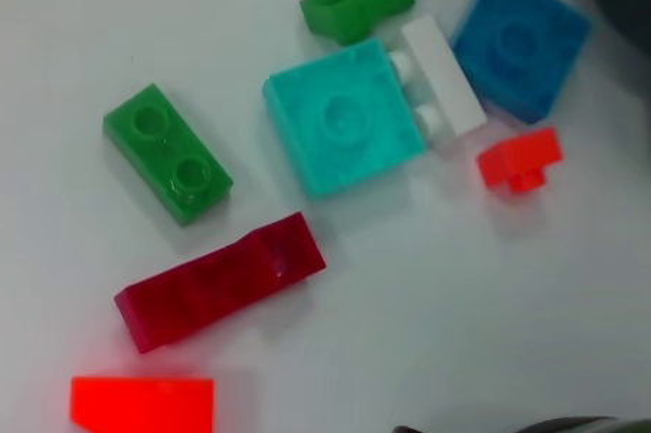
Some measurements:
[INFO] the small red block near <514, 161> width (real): 2.0 centimetres
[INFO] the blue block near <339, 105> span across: 3.3 centimetres
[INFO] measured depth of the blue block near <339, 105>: 21.7 centimetres
